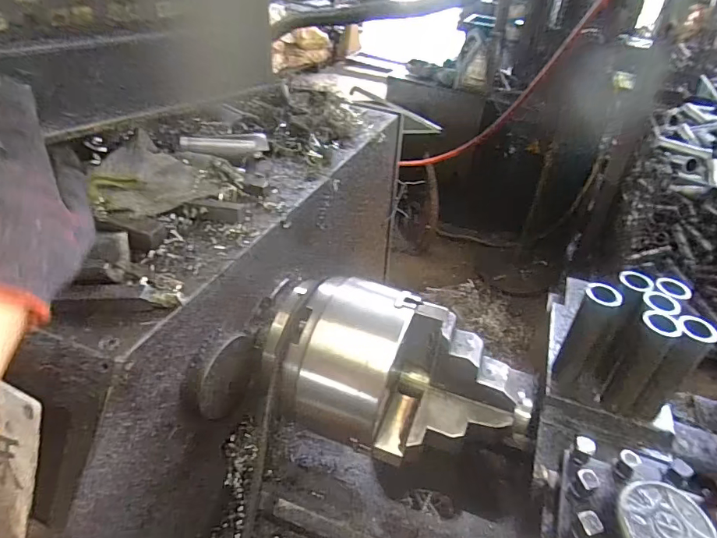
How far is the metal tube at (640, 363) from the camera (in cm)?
63.1
